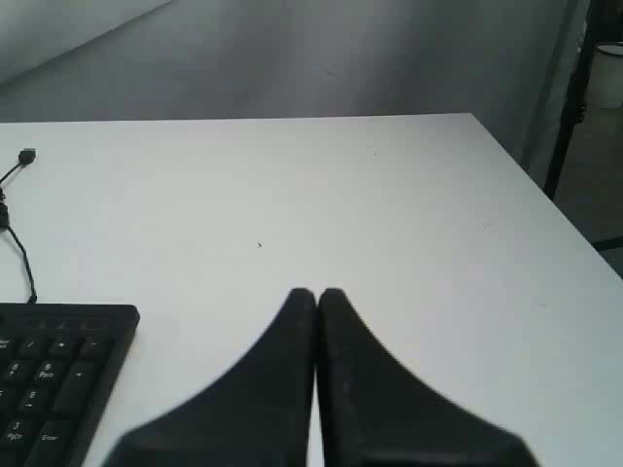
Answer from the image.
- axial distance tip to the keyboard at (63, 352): 16 centimetres
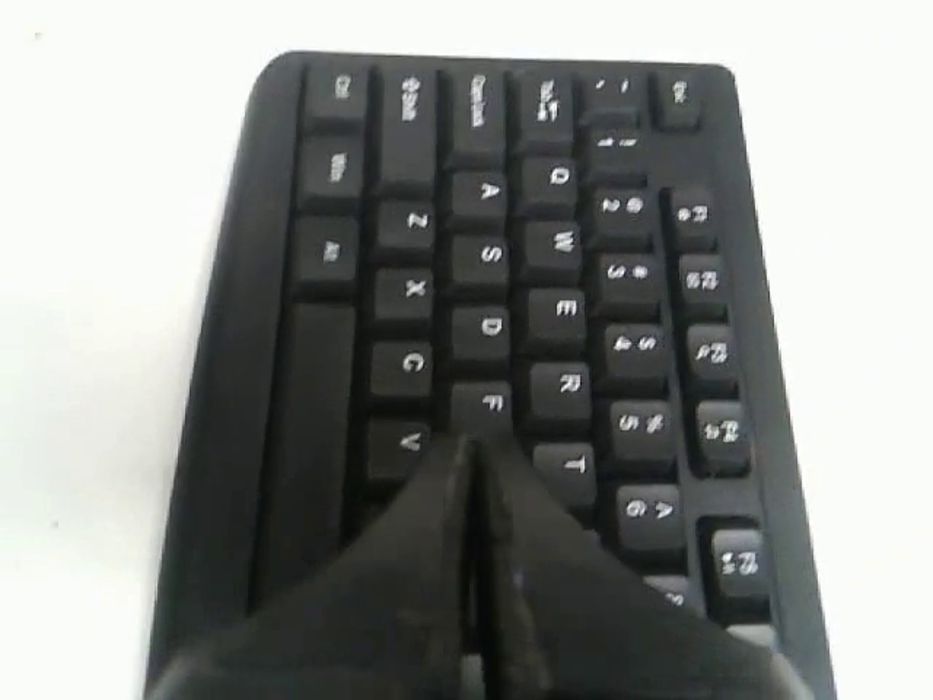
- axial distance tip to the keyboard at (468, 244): 8 centimetres
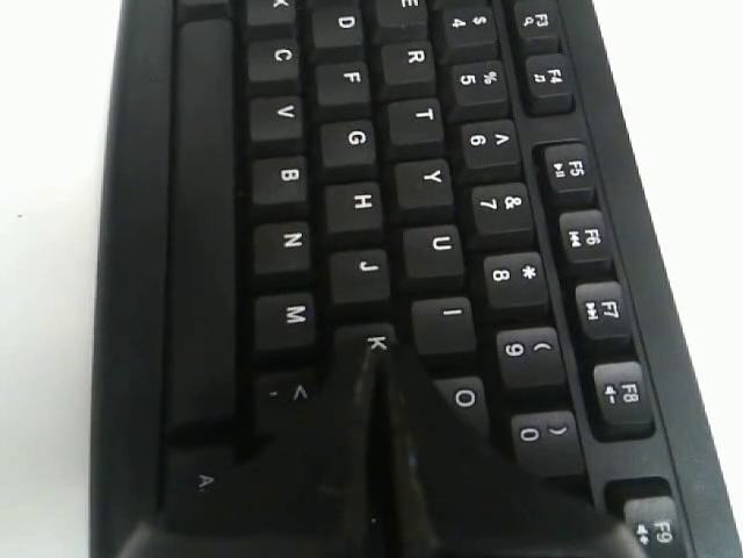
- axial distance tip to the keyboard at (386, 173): 5 centimetres
